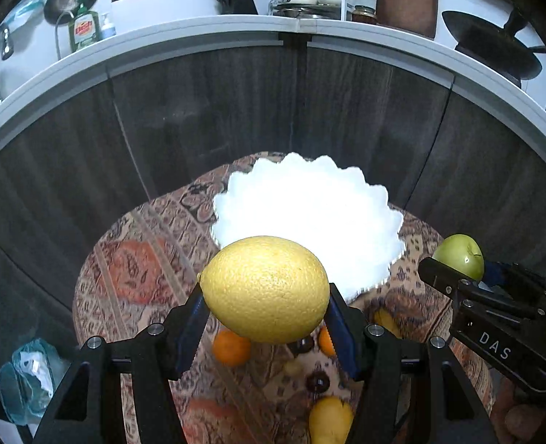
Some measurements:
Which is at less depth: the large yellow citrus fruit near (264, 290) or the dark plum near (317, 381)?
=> the large yellow citrus fruit
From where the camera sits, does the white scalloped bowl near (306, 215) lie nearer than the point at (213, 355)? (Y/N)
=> N
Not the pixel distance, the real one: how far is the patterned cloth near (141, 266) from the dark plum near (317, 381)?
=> 302 mm
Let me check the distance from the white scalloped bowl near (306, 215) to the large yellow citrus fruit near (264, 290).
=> 307 mm
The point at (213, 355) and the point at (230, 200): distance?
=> 225 mm
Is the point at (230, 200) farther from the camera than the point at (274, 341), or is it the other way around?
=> the point at (230, 200)
